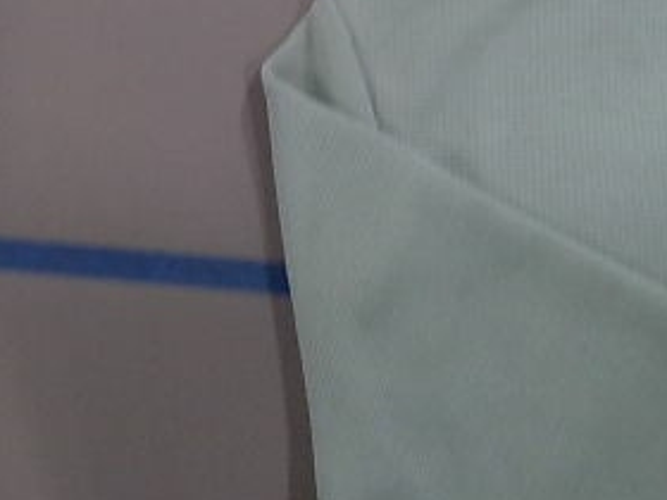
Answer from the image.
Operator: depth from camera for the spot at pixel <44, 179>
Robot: 335 millimetres.
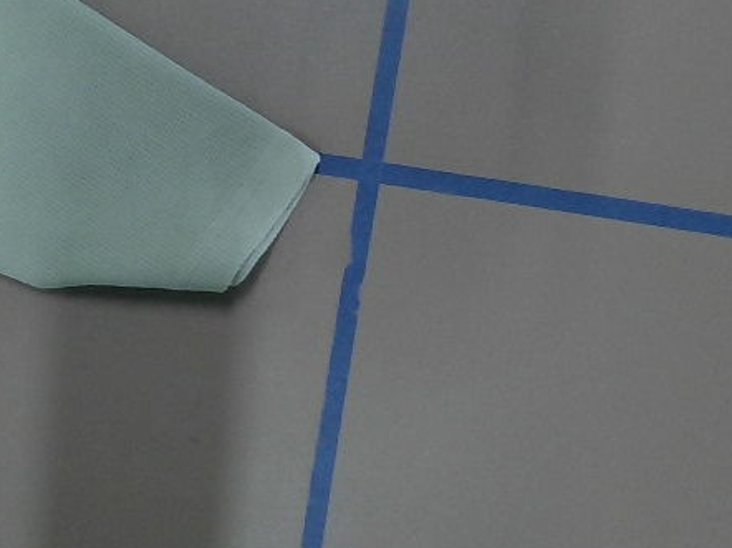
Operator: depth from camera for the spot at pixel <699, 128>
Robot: 368 millimetres.
